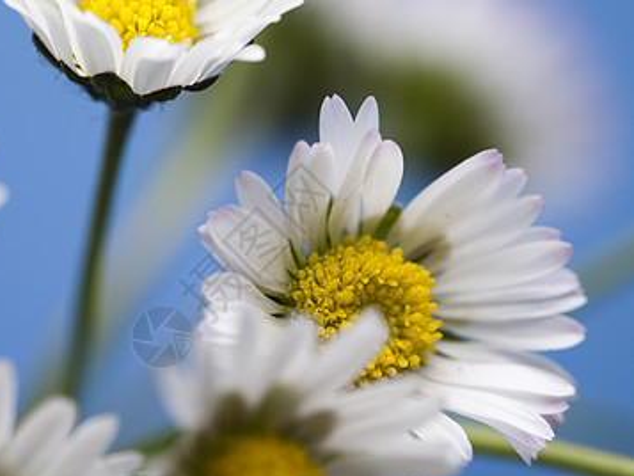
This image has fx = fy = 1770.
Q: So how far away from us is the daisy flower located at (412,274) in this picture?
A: ~9.5 centimetres.
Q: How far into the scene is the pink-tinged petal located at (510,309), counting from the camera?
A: ~9.4 centimetres.
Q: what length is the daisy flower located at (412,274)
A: ~2.0 centimetres.
